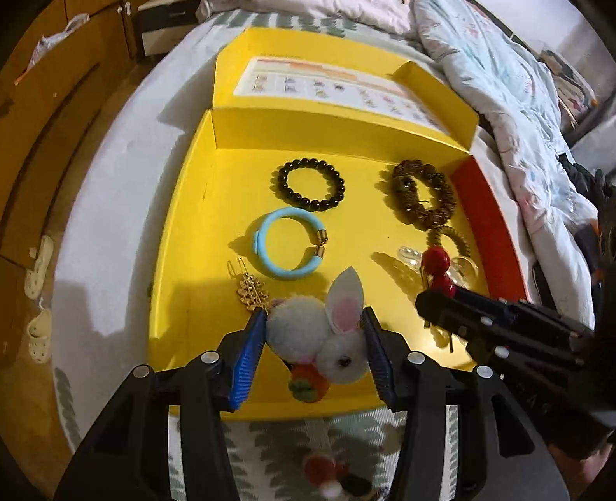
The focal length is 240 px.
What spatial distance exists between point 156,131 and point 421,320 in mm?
358

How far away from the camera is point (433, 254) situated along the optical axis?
0.136 metres

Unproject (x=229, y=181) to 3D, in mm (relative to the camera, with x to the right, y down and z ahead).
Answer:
(-78, -69, 224)

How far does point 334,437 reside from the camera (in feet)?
0.532

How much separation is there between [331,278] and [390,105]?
0.239 meters

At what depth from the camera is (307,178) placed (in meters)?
0.240

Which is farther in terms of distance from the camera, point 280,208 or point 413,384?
point 280,208

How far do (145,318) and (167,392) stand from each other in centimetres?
13.0

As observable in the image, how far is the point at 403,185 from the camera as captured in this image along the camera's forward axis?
0.234 m

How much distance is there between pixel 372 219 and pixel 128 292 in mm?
238

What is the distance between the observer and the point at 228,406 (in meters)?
0.062

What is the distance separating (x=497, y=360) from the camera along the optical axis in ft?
0.201

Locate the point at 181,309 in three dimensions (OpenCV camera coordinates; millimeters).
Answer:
(-95, 44, 159)

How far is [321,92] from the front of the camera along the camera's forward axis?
9.44 inches

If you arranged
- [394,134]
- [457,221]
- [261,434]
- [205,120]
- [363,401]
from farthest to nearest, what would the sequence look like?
[457,221], [394,134], [205,120], [261,434], [363,401]

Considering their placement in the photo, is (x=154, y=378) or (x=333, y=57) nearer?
(x=154, y=378)

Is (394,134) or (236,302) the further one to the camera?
(394,134)

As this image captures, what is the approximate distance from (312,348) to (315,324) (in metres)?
0.012

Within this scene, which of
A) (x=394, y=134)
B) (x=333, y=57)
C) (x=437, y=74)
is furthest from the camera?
(x=437, y=74)

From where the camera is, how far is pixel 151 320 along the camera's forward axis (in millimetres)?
116

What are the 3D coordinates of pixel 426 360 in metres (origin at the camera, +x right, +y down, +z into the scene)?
(0.042, 0.039, 0.071)

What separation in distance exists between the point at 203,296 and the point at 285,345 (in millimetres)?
103

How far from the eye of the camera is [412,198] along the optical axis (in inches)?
9.06
